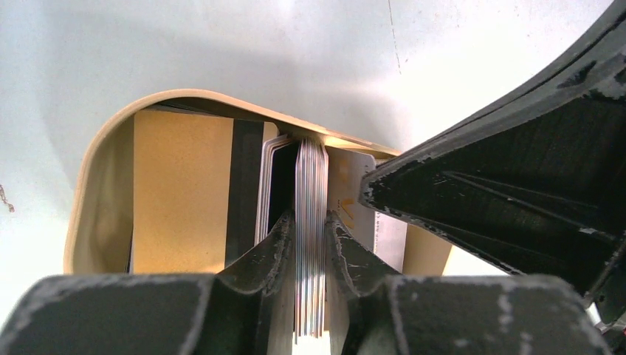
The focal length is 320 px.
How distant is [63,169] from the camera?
0.445 feet

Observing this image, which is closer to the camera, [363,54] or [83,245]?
[83,245]

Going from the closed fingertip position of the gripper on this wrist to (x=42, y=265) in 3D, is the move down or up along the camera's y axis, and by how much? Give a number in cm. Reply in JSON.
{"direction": "down", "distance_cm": 2.1}

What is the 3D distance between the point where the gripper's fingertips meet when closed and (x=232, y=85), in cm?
7.5

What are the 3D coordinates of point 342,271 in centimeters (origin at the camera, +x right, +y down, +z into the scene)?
(0.7, 2.3, 7.7)

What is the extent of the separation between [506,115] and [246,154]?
0.09 m

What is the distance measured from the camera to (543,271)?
0.336ft

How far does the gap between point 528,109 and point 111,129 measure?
12.9cm

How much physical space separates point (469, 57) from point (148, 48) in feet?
0.65

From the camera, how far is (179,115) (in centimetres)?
11.7

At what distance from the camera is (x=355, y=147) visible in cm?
14.8

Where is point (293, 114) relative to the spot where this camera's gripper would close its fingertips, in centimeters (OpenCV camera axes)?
(-1.0, -5.3, 2.5)

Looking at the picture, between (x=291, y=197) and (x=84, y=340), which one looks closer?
(x=84, y=340)

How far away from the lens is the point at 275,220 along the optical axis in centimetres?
13.7

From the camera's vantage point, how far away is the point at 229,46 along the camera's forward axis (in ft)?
0.50

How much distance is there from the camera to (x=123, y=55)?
13.5 cm

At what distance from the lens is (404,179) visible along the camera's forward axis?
4.79 inches

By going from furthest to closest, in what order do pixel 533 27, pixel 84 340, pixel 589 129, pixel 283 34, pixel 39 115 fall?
pixel 533 27
pixel 283 34
pixel 39 115
pixel 589 129
pixel 84 340

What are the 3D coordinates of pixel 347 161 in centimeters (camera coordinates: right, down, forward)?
(1.5, -0.8, 14.5)

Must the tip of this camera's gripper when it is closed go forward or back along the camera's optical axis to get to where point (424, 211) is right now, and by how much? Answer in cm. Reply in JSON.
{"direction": "back", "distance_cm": 2.6}

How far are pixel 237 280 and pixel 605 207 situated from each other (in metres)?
0.10

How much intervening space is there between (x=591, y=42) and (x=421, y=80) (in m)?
0.12

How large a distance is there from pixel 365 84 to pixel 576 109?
11.8cm

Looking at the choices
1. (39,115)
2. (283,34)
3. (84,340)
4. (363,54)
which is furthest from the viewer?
(363,54)

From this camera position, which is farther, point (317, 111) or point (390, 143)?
point (390, 143)

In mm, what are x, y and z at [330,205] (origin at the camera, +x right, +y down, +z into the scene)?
(7, 13, 151)

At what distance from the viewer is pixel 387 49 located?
0.19 m
